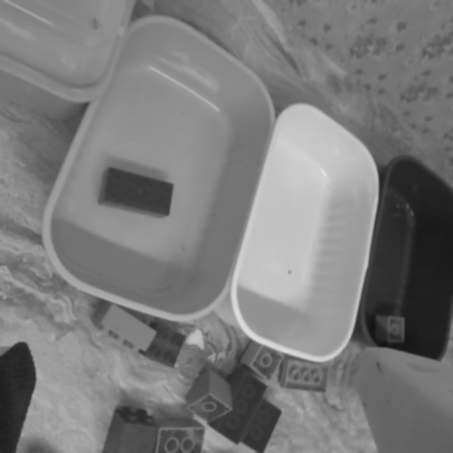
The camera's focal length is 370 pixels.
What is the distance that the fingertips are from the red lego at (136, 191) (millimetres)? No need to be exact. 254
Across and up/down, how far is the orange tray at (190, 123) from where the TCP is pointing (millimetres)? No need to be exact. right by 0; up by 3
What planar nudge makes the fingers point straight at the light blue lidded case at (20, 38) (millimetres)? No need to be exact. left by 102; up by 79
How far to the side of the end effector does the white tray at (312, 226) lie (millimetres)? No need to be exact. right by 151
